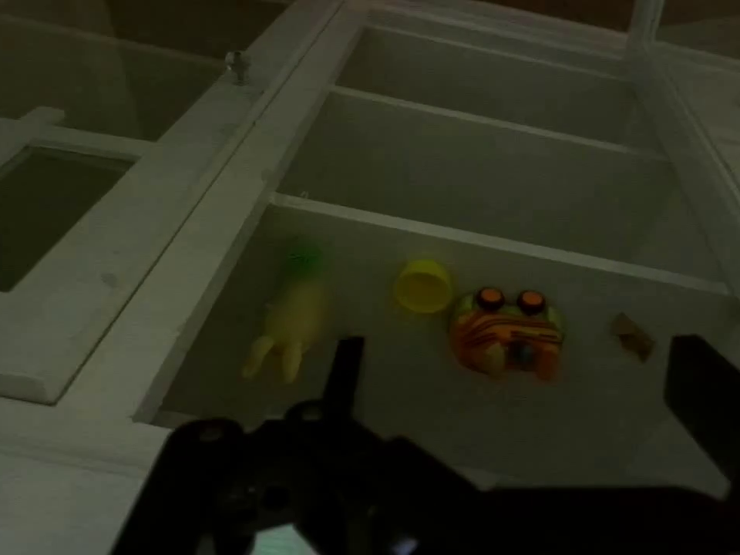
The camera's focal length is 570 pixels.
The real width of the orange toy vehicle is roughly 0.078 m.
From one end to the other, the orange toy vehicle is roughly 0.121 m.
